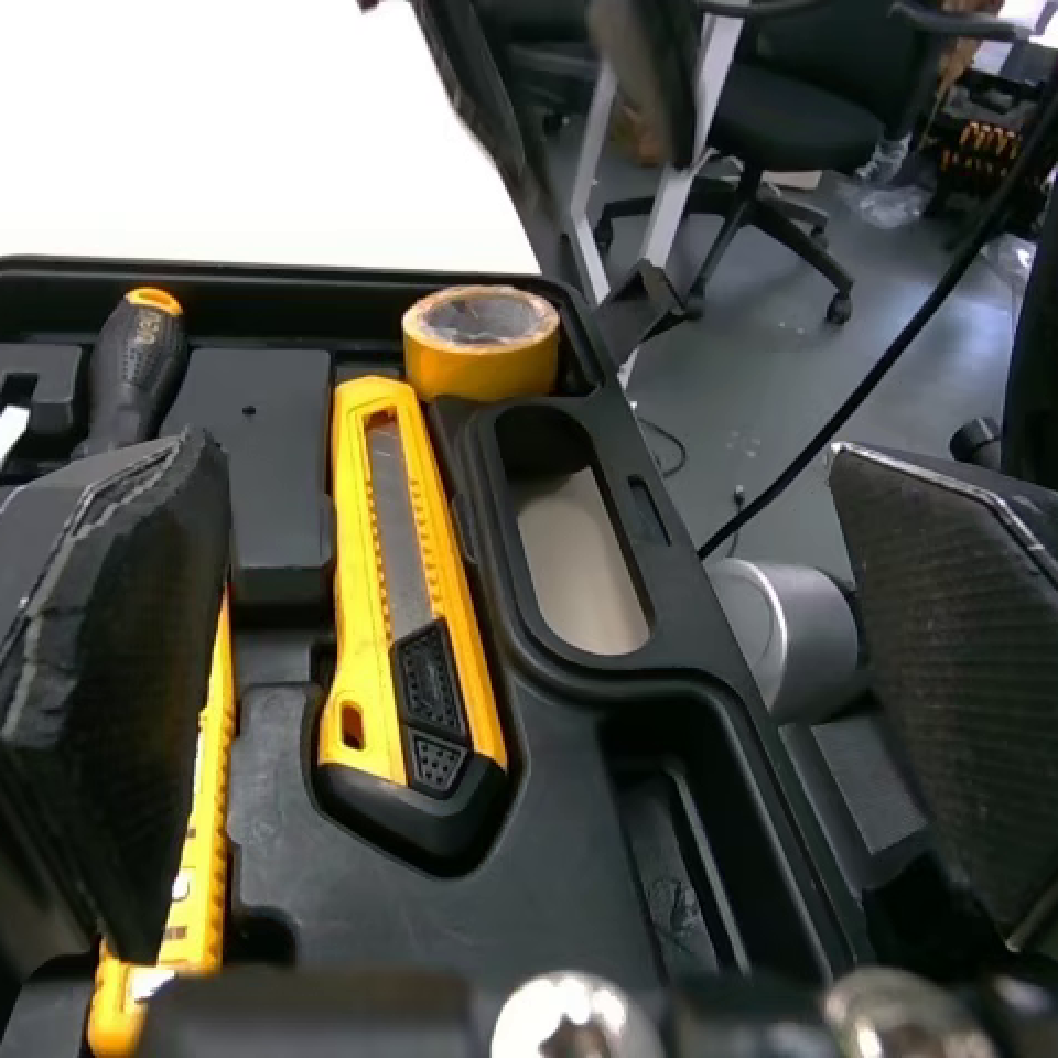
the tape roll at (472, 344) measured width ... 45 millimeters
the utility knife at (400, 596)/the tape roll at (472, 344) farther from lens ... the tape roll
